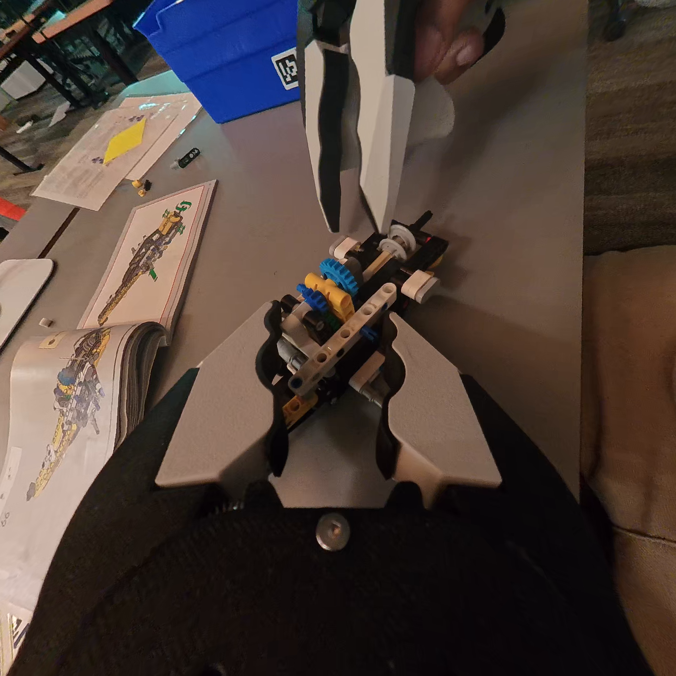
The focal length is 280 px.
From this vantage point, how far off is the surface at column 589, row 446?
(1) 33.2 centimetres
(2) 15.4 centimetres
2
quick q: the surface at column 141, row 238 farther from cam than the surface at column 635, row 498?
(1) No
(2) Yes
2
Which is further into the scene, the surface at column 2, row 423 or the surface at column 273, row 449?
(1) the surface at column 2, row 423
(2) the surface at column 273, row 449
1
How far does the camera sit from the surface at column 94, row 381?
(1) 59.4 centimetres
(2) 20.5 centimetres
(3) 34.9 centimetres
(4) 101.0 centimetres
2
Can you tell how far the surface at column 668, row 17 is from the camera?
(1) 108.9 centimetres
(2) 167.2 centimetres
1
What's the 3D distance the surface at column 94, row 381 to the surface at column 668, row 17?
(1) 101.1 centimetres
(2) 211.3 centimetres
2
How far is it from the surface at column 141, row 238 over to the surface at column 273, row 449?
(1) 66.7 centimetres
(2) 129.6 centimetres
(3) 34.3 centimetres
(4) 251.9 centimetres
3
